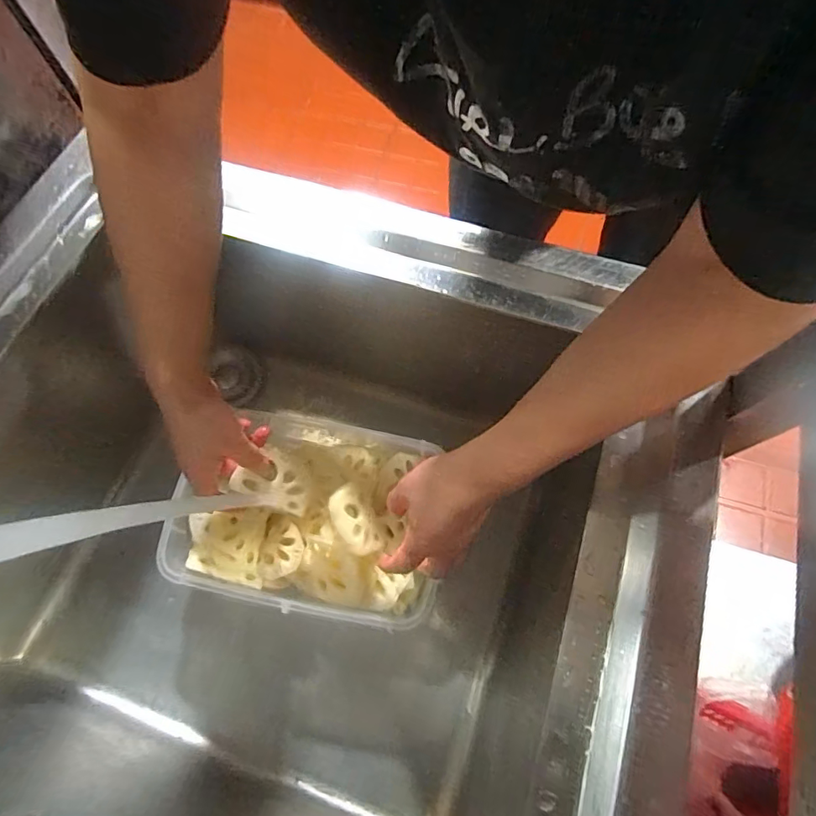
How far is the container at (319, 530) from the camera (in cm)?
48.6
